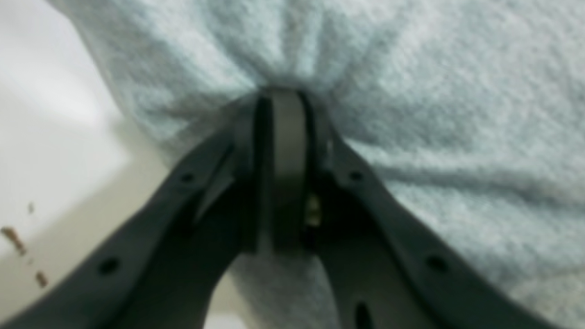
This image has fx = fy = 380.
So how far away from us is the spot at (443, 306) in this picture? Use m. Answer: 0.058
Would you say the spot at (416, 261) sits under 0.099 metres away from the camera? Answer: Yes
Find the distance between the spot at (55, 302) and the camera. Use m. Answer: 0.055
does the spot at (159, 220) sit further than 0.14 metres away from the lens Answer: No
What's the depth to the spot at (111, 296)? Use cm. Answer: 5.7
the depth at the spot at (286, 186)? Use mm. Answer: 95
